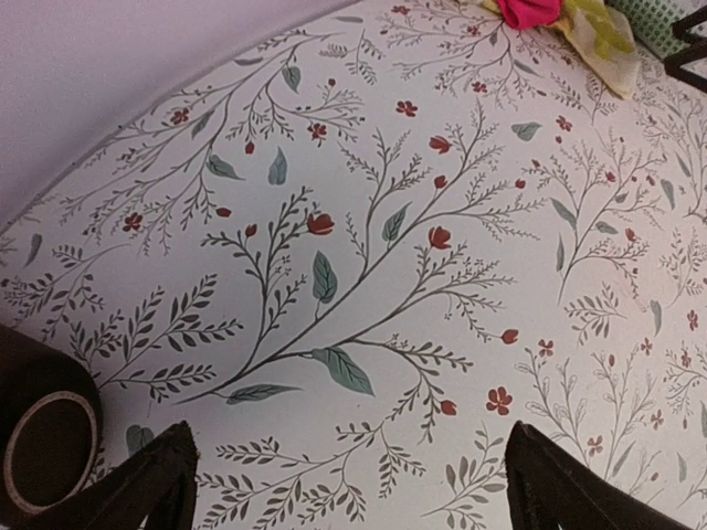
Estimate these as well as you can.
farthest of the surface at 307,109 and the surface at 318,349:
The surface at 307,109.
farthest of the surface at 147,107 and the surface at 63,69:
The surface at 147,107.
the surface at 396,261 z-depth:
22.2 cm.
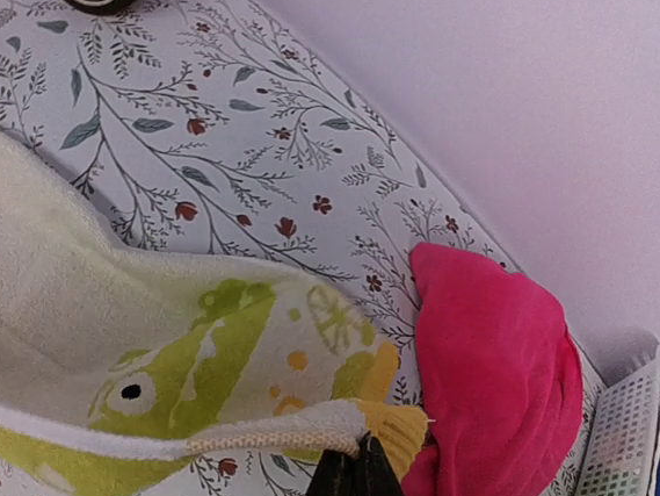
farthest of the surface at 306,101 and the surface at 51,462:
The surface at 306,101.
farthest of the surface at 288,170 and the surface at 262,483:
The surface at 288,170.
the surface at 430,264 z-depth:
30.6 cm.
